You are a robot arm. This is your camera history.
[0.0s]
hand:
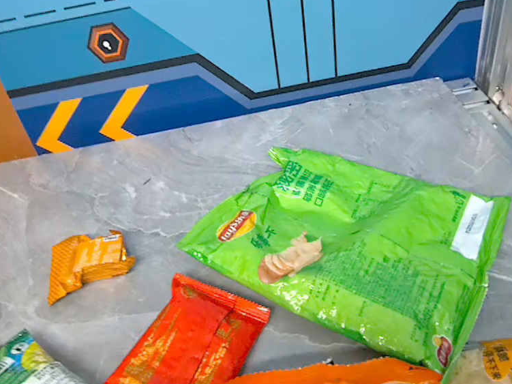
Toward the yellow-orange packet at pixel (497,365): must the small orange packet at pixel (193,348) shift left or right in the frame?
right
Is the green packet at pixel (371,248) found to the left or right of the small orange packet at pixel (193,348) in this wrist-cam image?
right
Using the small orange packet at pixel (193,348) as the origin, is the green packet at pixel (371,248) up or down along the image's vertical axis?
up
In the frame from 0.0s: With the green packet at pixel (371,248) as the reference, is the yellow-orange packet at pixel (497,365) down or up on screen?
down
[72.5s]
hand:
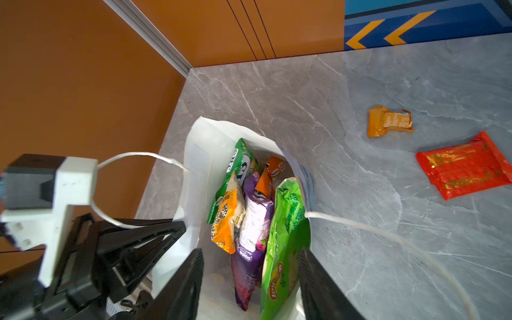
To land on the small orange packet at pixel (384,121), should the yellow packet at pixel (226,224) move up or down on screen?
up
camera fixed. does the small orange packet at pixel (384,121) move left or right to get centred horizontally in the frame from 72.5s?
left
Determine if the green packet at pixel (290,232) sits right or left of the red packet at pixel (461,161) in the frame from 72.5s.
left
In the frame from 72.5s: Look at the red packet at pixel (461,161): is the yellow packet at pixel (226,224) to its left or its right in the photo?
left
